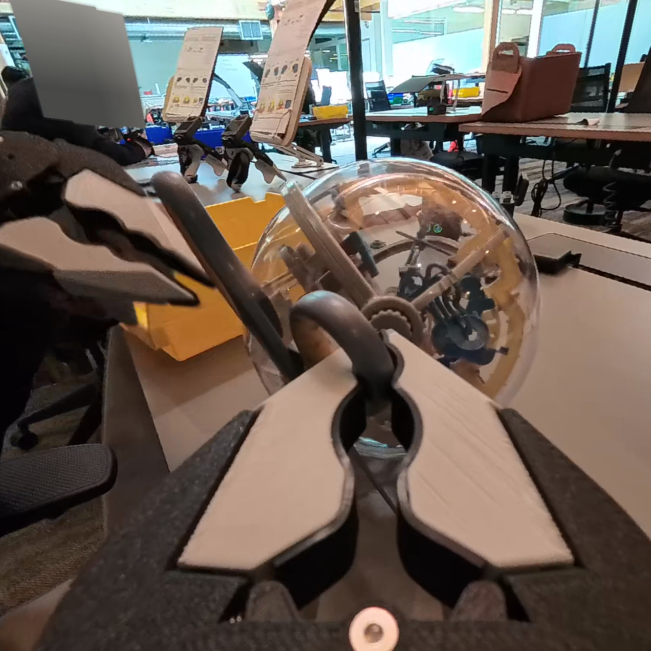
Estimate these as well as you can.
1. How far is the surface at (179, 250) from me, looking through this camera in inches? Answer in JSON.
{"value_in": 9}
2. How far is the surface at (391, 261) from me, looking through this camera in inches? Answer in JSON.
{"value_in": 8}
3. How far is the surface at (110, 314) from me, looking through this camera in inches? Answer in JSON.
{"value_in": 11}
